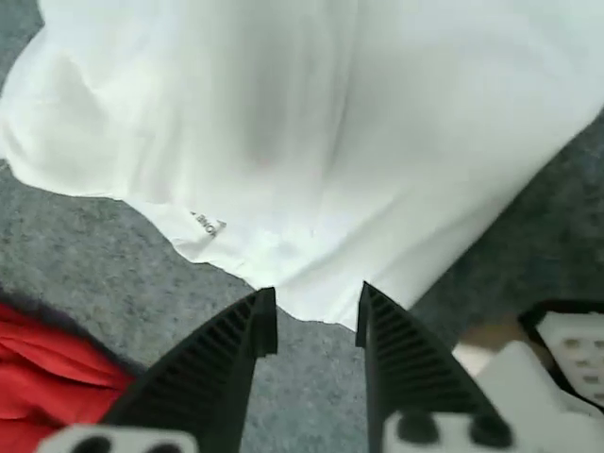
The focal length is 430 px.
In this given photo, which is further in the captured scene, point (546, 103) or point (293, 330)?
point (293, 330)

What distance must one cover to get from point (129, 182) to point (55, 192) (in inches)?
1.65

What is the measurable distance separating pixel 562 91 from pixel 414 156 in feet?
0.185

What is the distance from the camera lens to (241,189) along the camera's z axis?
0.193 m

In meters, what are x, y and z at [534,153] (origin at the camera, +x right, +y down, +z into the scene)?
(0.089, -0.028, 0.163)

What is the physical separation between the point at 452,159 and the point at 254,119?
0.084 metres

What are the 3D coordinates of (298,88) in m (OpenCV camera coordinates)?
(-0.001, -0.058, 0.177)

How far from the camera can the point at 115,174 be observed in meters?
0.204

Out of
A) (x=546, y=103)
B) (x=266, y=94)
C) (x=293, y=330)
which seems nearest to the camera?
(x=546, y=103)

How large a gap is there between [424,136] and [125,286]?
16.2 cm

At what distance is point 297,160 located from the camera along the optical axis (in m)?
0.184

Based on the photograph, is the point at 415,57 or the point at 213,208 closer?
the point at 415,57

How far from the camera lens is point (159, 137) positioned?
195 mm

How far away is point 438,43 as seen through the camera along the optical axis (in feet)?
0.531

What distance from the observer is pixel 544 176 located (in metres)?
0.163

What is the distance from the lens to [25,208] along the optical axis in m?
0.220

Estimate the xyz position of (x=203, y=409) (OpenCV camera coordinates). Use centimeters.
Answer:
(-1.9, 3.6, 8.5)

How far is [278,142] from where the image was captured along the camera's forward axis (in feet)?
0.604

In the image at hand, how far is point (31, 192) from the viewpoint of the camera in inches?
8.54

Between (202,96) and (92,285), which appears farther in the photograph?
(92,285)

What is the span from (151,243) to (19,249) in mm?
78

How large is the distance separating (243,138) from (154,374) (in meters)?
0.119

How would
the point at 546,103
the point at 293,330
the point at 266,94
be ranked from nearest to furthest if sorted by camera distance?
the point at 546,103
the point at 266,94
the point at 293,330
